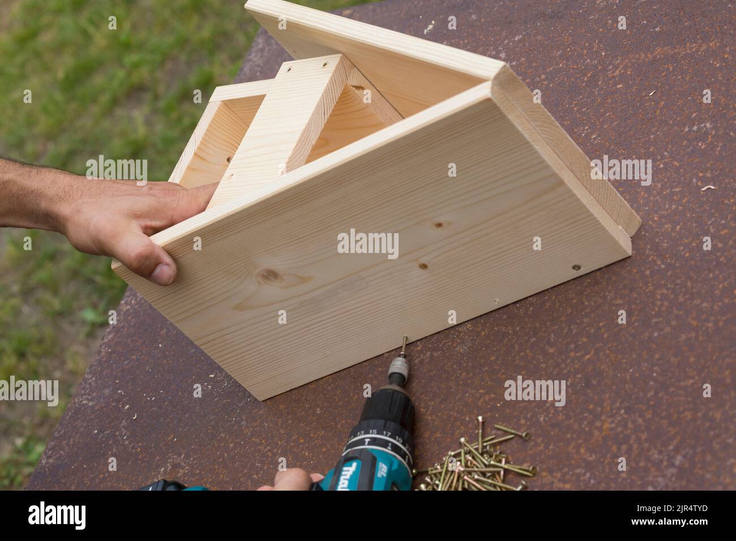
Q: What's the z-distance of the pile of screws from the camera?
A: 81.9 cm.
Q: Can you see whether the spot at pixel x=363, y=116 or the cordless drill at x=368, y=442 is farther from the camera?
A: The spot at pixel x=363, y=116.
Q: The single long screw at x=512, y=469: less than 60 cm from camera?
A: Nope.
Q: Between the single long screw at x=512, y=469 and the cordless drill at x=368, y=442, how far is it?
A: 11.4 cm.
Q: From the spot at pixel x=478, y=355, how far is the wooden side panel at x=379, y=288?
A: 10.3 cm.
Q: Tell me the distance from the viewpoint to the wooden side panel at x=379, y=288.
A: 86.7 cm.
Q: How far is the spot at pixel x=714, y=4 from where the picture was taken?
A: 96.9 cm.
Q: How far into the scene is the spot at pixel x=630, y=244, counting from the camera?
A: 85.9 cm.
